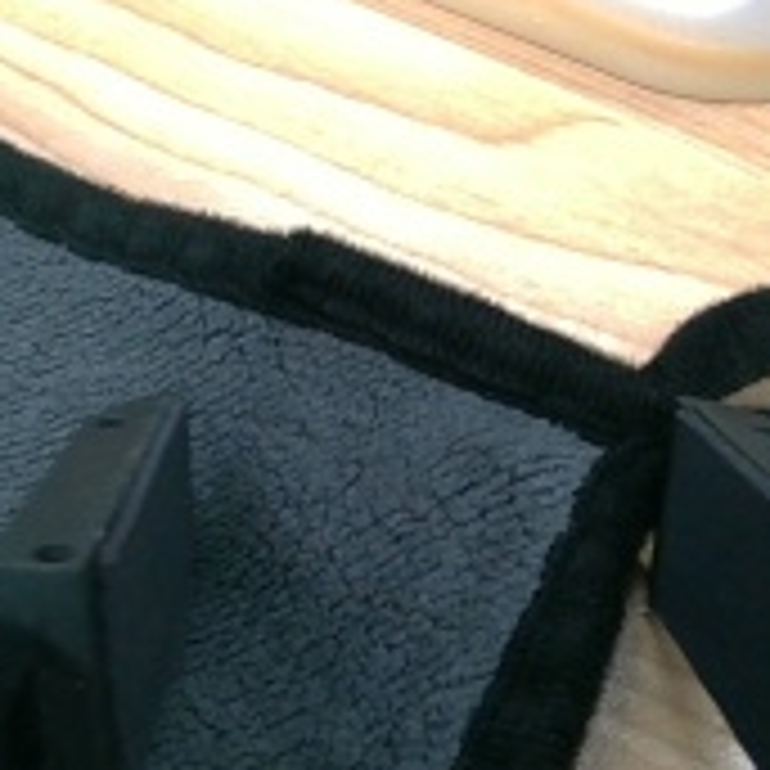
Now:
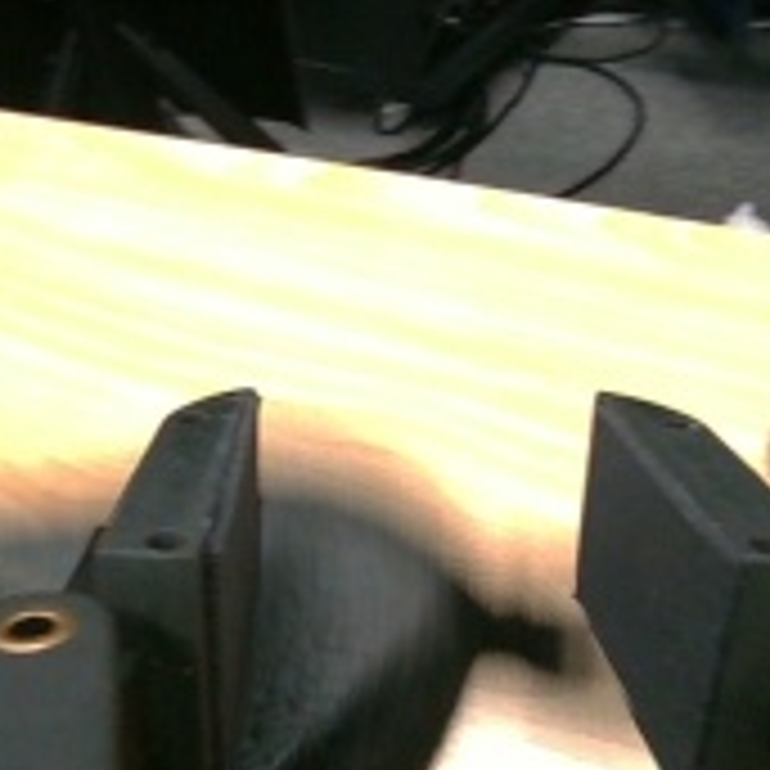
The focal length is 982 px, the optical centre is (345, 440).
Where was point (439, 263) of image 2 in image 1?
out of view
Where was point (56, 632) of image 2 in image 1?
on the gripper
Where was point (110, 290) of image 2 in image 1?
out of view
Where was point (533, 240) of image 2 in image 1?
out of view
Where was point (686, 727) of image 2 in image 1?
on the gripper
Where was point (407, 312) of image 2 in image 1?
out of view
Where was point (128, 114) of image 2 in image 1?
out of view
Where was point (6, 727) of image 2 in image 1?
on the gripper
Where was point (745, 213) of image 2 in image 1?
out of view
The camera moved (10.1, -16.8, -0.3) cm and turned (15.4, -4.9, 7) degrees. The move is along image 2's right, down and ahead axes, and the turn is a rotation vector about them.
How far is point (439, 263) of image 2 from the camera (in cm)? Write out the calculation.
In image 1: out of view, so can't triangulate
Depth by eye ≈ 33.3 cm
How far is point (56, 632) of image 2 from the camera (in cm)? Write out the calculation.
In image 1: it moves with the camera, so can't triangulate
Depth by eye ≈ 6.7 cm
